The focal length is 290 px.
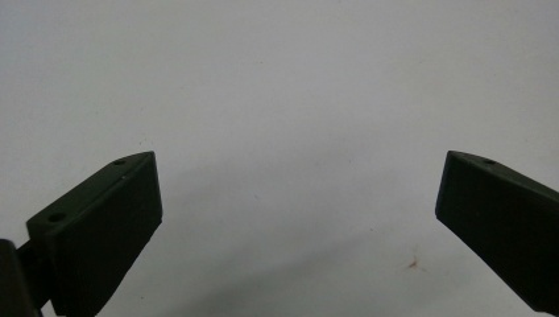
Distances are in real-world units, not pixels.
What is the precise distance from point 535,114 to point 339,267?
6.45 inches

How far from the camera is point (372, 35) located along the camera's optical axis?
0.675 ft

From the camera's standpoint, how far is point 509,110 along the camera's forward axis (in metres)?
0.18

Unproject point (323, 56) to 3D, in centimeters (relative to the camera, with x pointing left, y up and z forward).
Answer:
(-3.1, 6.9, 19.2)

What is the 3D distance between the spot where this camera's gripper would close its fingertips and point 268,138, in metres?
0.05

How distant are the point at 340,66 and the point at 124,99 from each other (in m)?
0.14

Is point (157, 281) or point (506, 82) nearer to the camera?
point (157, 281)

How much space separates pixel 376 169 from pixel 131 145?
0.13 meters

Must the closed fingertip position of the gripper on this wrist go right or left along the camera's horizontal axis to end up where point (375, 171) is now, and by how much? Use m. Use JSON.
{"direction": "right", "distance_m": 0.041}

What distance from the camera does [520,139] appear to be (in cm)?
16.9

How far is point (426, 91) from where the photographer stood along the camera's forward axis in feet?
0.60

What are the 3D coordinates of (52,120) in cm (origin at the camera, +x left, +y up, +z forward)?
(12.4, 2.0, 15.5)

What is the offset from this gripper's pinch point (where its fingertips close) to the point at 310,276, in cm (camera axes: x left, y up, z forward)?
(-0.4, -4.5, 1.3)

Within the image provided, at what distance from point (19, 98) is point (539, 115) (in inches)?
12.32

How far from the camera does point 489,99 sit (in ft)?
0.60

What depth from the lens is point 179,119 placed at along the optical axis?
16.1cm

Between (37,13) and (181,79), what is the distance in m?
0.12

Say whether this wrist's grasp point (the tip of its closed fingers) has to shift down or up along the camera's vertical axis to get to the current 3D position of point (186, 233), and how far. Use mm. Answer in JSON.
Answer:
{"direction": "down", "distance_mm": 28}

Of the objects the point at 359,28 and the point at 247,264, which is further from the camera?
the point at 359,28

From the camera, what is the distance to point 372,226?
0.14 m

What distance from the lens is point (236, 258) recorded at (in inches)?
5.00

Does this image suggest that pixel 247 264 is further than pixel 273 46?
No

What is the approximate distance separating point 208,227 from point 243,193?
0.075 ft

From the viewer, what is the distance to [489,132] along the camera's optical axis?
0.17m

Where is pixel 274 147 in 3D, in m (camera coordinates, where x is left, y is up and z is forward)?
(0.002, 0.006, 0.156)
